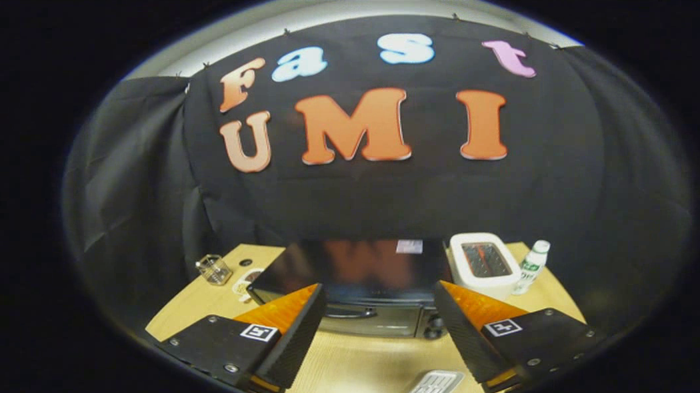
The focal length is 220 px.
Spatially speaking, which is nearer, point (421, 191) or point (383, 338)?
point (383, 338)

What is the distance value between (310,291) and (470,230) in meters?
0.682

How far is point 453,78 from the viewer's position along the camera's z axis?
1.656 feet

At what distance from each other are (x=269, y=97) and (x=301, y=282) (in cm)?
68.6

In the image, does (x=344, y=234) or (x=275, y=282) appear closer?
(x=275, y=282)

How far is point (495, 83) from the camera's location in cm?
46.8

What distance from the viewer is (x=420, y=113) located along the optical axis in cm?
56.9

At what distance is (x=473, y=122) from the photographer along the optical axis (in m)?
0.534

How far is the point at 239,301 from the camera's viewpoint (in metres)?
0.534

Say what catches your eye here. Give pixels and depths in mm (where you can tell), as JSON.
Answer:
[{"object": "small bottle", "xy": [531, 267], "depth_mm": 332}, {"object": "white pop-up toaster", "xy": [484, 264]}, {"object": "clear glass", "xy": [213, 269]}, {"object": "wooden table", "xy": [358, 370], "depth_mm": 280}]

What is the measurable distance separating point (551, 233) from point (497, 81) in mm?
668

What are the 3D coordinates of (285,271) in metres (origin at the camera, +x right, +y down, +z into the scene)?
(-0.136, 0.172, 0.410)

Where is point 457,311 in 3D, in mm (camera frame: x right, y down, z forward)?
(54, 68, 88)

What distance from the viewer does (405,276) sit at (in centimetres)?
35.8

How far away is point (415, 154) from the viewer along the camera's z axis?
24.24 inches

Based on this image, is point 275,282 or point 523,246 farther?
point 523,246

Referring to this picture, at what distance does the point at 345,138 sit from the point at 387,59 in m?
0.318

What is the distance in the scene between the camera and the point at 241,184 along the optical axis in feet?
2.782
